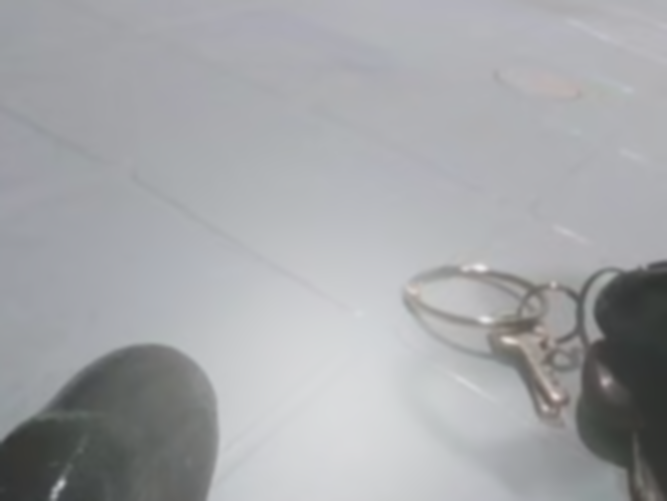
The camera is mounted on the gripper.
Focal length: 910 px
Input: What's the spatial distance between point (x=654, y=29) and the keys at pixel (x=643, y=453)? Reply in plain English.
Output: The estimated distance from the keys at pixel (x=643, y=453) to point (x=654, y=29) is 57.6 cm.
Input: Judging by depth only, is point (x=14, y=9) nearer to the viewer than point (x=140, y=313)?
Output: No
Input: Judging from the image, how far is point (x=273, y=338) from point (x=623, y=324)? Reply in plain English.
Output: Point (x=623, y=324) lies at a distance from point (x=273, y=338) of about 8.8 cm.
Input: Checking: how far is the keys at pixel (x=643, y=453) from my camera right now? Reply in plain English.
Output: Judging by eye, the keys at pixel (x=643, y=453) are 20.7 cm from the camera.
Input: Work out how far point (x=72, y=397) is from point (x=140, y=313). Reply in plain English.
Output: The distance separating point (x=72, y=397) and point (x=140, y=313) is roughly 15.2 cm.
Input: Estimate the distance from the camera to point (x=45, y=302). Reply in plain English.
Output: From where the picture was taken, point (x=45, y=302) is about 23.5 cm away.
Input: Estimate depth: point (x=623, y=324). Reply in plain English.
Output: Along the camera's viewing axis, point (x=623, y=324) is 20.9 cm out.
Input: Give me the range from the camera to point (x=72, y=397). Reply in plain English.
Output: The camera sees point (x=72, y=397) at a depth of 8.7 cm.
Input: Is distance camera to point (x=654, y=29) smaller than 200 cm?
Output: Yes
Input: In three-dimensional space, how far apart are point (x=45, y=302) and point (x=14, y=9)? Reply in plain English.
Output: In the real scene, point (x=45, y=302) and point (x=14, y=9) are separated by 28.0 cm, point to point.
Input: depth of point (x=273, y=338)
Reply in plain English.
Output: The camera is separated from point (x=273, y=338) by 23.4 cm.
